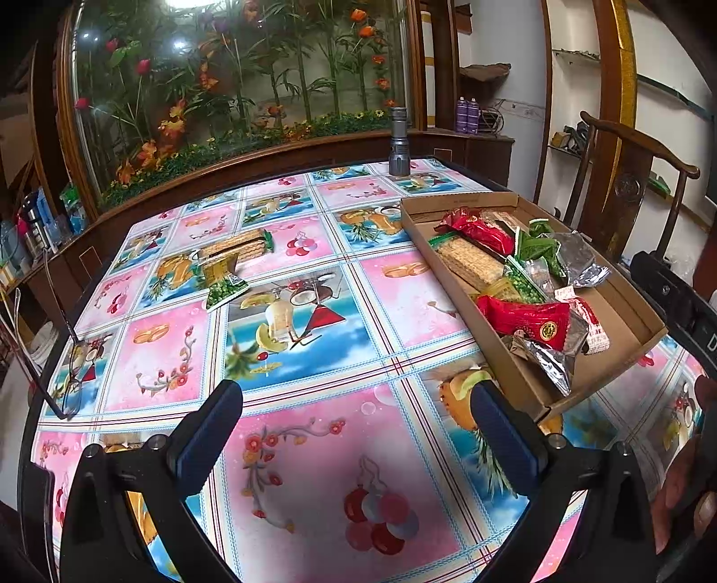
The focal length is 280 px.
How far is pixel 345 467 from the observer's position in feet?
0.480

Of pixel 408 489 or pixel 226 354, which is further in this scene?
pixel 226 354

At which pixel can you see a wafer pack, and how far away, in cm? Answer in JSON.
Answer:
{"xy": [471, 263], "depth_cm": 25.1}

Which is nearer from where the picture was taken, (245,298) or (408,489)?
(408,489)

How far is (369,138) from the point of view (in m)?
1.218

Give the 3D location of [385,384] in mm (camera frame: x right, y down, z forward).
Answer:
(20, 58, 189)

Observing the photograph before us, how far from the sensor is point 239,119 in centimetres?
100.9

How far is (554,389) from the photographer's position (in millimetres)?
159

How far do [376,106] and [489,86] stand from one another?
80.9 cm

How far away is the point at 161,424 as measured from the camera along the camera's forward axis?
16.5cm

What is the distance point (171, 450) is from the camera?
0.188 feet

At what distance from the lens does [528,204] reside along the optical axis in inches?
13.38

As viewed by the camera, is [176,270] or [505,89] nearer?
[176,270]

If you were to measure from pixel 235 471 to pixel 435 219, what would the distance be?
0.366 m

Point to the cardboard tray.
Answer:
(628, 323)

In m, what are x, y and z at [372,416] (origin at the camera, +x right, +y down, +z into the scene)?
(0.010, 0.076, 0.171)

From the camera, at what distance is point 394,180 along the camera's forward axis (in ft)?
1.711

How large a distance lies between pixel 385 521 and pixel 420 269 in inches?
9.31

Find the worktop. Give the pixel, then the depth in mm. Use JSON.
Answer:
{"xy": [313, 470], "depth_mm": 145}

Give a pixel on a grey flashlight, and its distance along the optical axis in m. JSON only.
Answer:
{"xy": [398, 141], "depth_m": 0.500}

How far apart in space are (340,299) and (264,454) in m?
0.154

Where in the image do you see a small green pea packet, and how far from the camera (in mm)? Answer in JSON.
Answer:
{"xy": [226, 292], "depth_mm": 263}
